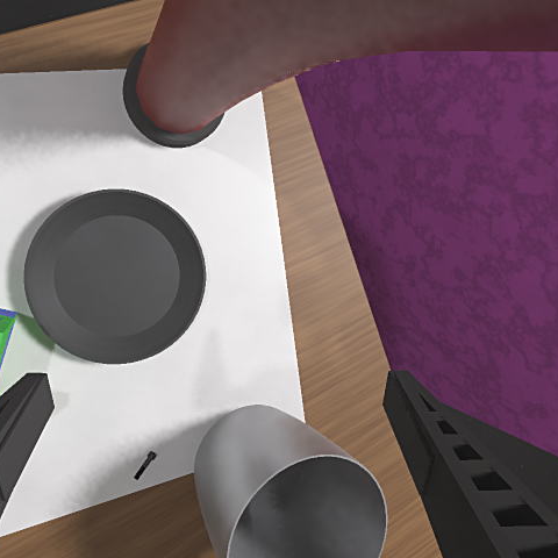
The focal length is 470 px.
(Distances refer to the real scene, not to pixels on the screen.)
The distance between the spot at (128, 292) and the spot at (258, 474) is 191 millimetres.
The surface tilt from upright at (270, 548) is 5 deg.
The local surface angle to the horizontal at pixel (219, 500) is 89 deg.
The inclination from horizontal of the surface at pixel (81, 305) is 0 deg.
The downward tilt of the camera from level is 65 deg.
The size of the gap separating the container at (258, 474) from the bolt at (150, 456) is 39 millimetres.
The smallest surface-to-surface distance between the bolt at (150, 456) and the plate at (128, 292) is 94 millimetres.
